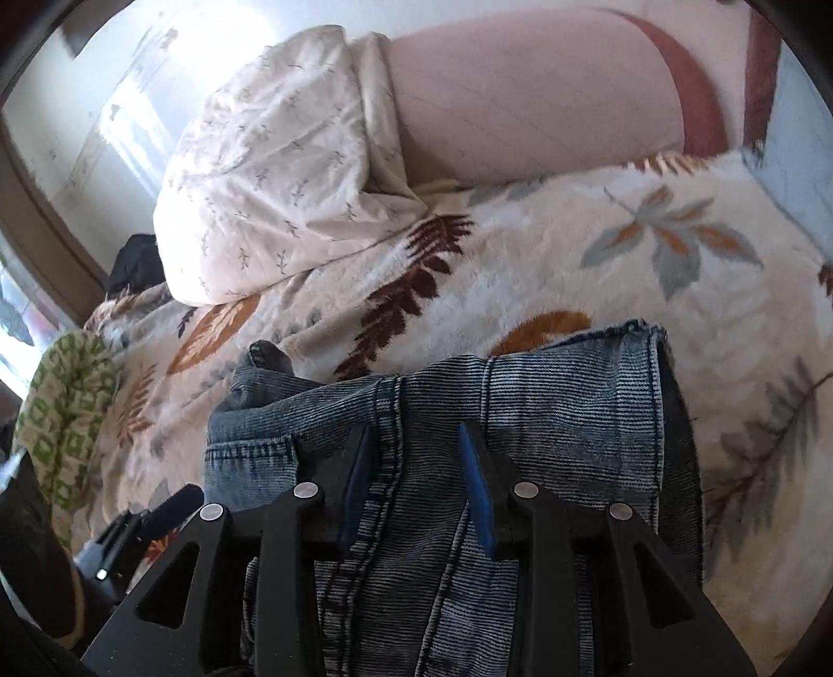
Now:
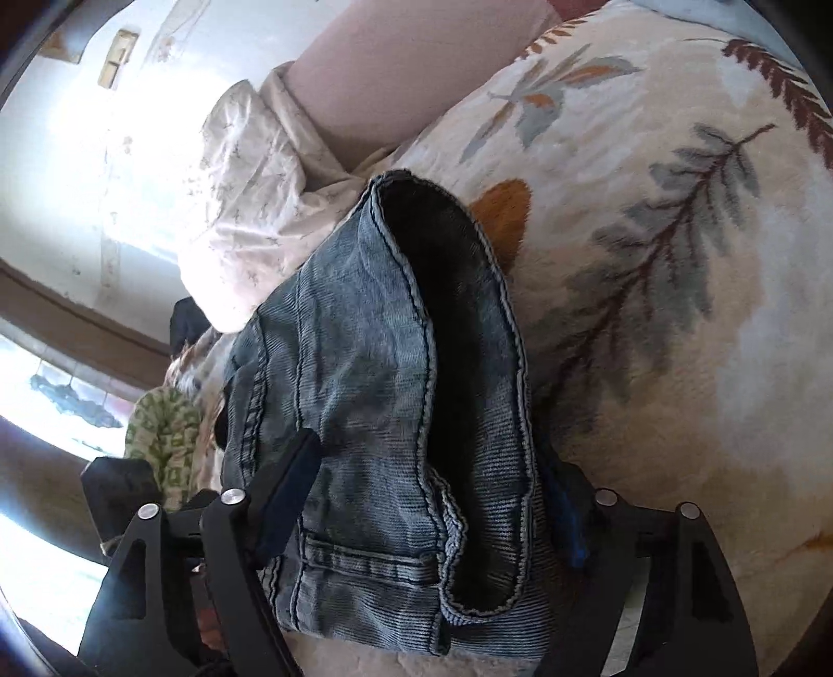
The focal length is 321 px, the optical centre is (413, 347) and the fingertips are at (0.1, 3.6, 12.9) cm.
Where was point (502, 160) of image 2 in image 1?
[641, 297]
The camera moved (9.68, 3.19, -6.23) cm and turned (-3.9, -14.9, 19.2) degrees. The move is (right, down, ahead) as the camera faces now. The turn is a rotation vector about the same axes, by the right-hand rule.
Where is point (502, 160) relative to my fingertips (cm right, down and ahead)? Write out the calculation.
In image 1: (641, 297)
Lens distortion: too large to triangulate
Depth ~ 17.8 cm
Right of the camera ~ 5.8 cm
Down from the camera ~ -12.2 cm
From the fingertips = (right, down, depth) - fingertips = (5.8, -12.2, 17.8) - (0.1, 3.6, 12.9) = (5.7, -15.8, 4.9) cm
Is that point where the fingertips would close? no
